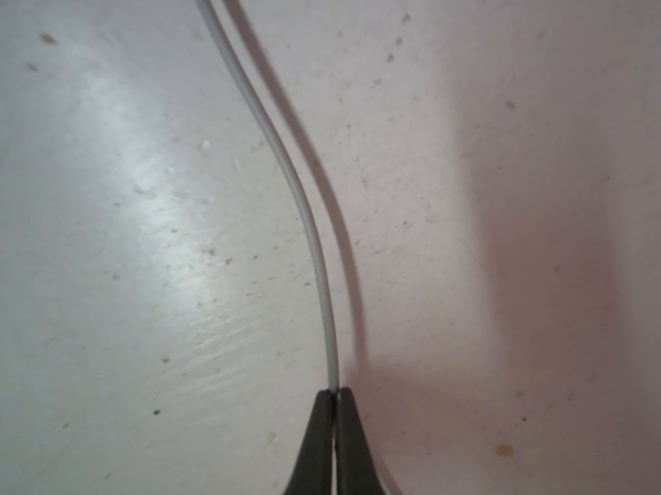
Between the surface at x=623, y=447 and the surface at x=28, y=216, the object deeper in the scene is the surface at x=623, y=447.
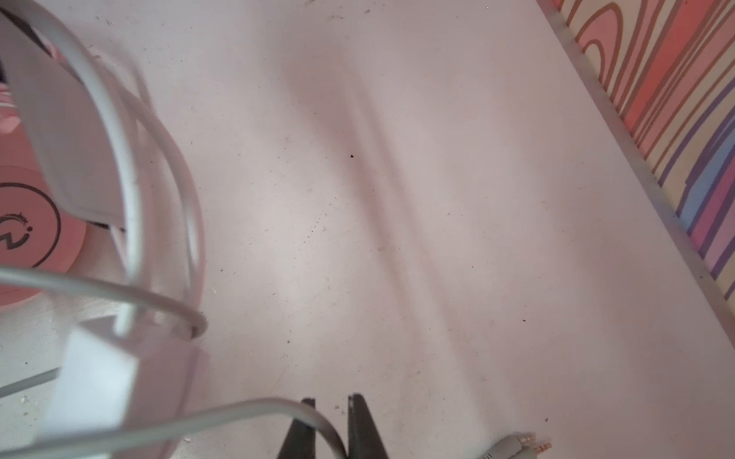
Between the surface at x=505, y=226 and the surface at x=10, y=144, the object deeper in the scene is the surface at x=505, y=226.
